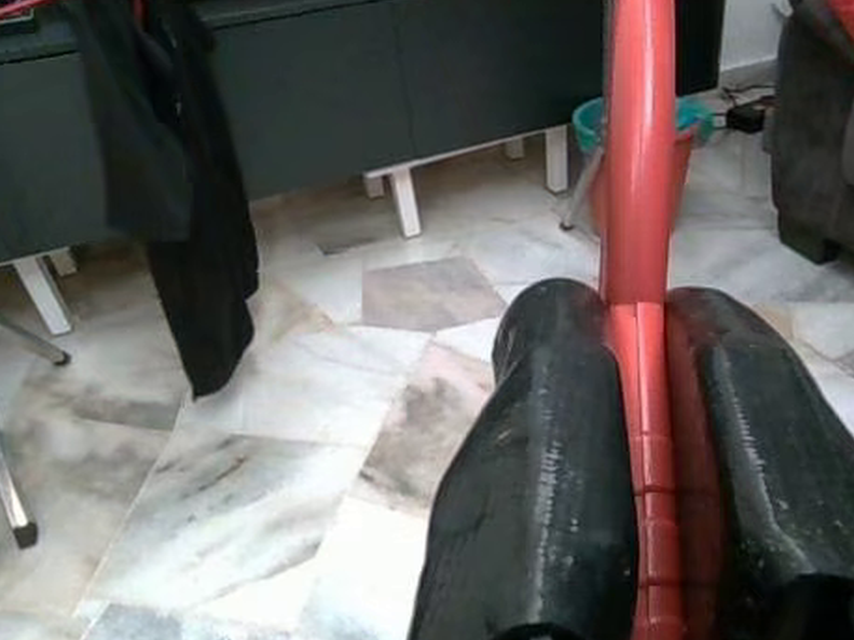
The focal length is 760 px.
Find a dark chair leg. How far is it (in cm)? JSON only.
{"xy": [798, 237], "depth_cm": 140.6}
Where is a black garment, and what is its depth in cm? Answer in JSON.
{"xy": [174, 178], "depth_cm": 95.7}
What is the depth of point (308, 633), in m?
0.905
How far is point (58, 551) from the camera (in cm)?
102.2
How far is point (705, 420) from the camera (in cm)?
6.9
